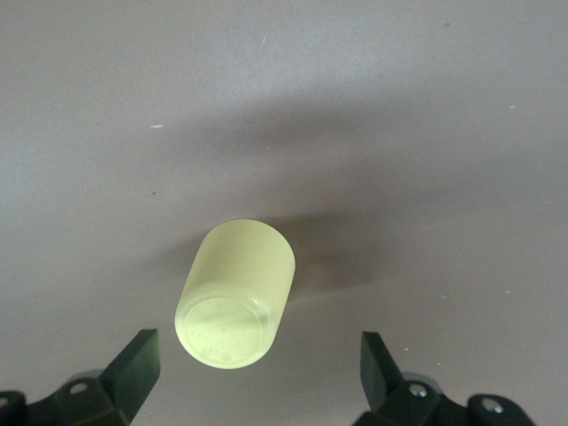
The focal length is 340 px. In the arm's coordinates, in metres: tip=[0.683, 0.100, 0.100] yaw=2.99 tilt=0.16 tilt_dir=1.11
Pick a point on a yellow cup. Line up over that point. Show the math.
Yellow cup: pixel (238, 297)
Going straight down, the gripper lands at: (267, 315)
Error right in the image ≈ -0.015 m
Error up in the image ≈ 0.011 m
Image right, in the arm's axes = (cos(yaw), sin(yaw)) = (cos(2.99), sin(2.99)) = (-0.989, 0.151)
Image up, in the arm's axes = (-sin(yaw), cos(yaw)) = (-0.151, -0.989)
Move = error right × image right + error up × image up = -0.015 × (-0.989, 0.151) + 0.011 × (-0.151, -0.989) = (0.013, -0.013) m
New position = tip + move = (0.683, 0.100) + (0.013, -0.013) = (0.696, 0.087) m
Distance to move = √(0.013² + (-0.013)²) = 0.018 m
Lined up before moving (within 0.02 m)? 0.018 < 0.02, so yes
